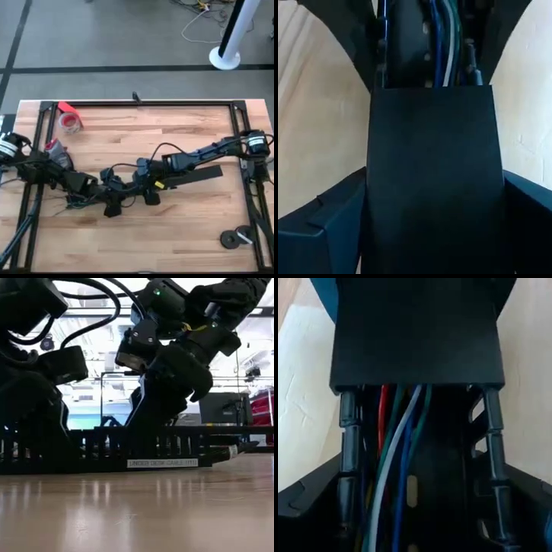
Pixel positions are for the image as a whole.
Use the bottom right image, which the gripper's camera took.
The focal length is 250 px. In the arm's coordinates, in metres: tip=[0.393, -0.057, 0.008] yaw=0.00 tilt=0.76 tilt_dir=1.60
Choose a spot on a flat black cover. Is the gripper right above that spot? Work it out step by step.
Flat black cover: pixel (419, 331)
Where the gripper would land: (412, 460)
Offset right in the picture: about 0.002 m
Offset up in the picture: about 0.036 m
Picture right, in the arm's axes = (cos(yaw), sin(yaw)) = (cos(0.00), sin(0.00)) = (1.000, 0.000)
Picture up, in the arm's axes = (-sin(yaw), cos(yaw)) = (0.000, 1.000)
Move = offset right * picture right + offset up * picture up = 0.002 * (1.000, 0.000) + 0.036 * (0.000, 1.000) = (0.002, 0.036) m
Target = tip + move = (0.393, -0.057) + (0.002, 0.036) = (0.395, -0.021) m
Length of the move = sqrt(0.002^2 + 0.036^2) = 0.036 m
Lined up (within 0.02 m)? 0.036 >= 0.02, so no
